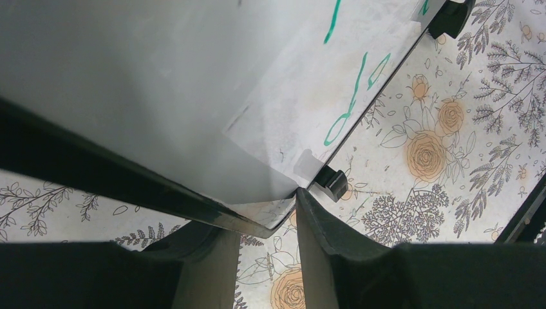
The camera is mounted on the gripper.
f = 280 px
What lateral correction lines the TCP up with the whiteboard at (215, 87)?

8 mm to the left.

